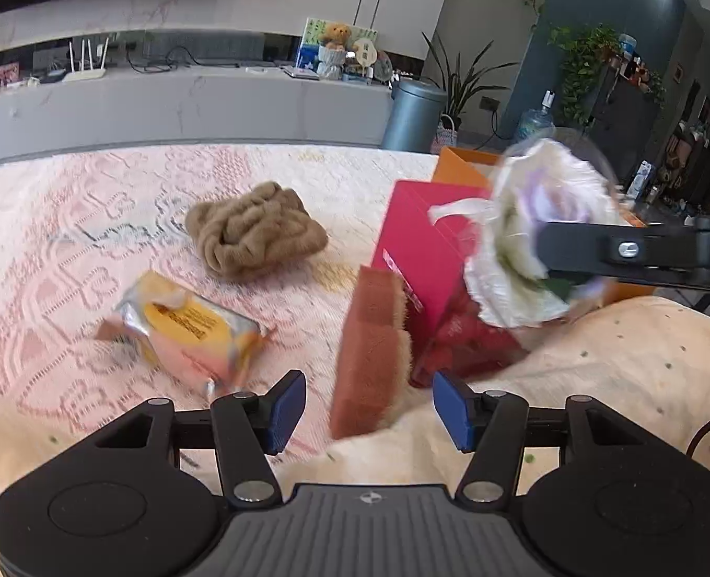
Operator: Is pixel <330, 79> nearer to the point the photo was taken from than the pink box located at <431, 255>? Reply YES or NO.
Robot: NO
Operator: How far apart are pixel <346, 7> and the pink box located at <431, 255> in real space, point to point?
Robot: ~1.87 metres
Operator: Depth to the yellow wrapped packet located at <186, 328>, please.
Robot: ~0.24 metres
Operator: What's the 3D distance pixel <430, 26> to pixel <188, 142>?
Robot: ~1.41 metres
Operator: Pixel <212, 83> is less than 3 metres from camera, true? Reply YES or NO.
Robot: YES
Operator: What's nearer the camera in this picture, pixel <430, 26> or pixel <188, 142>?
Robot: Pixel <188, 142>
